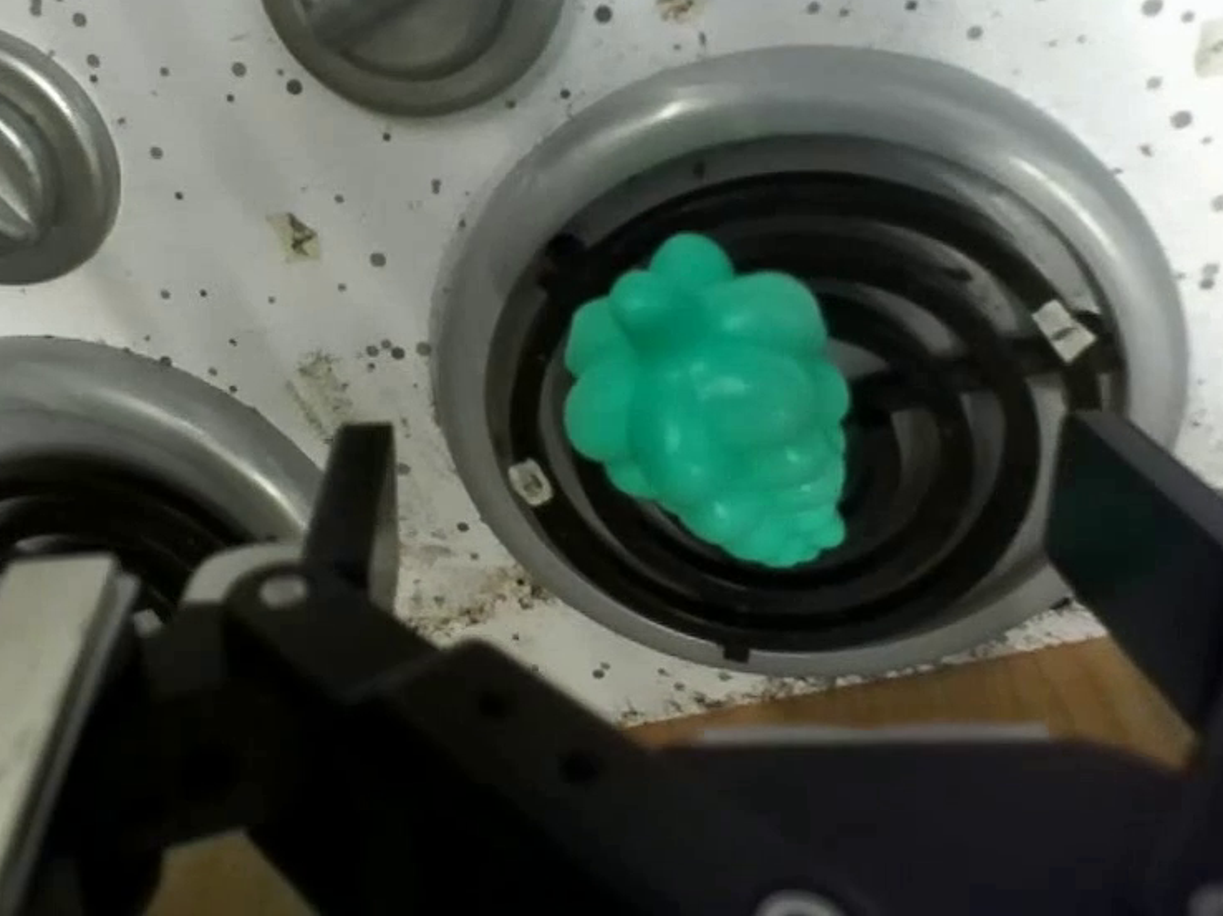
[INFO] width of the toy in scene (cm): 4.1
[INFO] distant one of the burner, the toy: burner
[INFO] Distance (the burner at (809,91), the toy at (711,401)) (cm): 6.0
